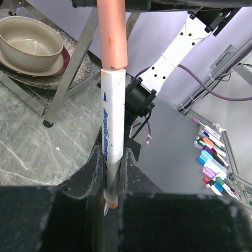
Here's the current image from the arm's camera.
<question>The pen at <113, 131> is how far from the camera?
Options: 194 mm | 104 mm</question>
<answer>104 mm</answer>
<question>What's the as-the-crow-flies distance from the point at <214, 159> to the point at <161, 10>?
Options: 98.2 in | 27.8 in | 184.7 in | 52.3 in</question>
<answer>27.8 in</answer>
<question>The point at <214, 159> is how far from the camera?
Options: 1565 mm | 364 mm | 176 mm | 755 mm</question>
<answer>755 mm</answer>
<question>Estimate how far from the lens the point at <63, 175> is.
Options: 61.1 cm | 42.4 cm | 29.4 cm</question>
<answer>42.4 cm</answer>
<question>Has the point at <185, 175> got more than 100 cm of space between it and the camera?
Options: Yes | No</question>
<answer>No</answer>
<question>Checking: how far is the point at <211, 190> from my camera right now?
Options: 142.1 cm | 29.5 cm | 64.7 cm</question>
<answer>64.7 cm</answer>
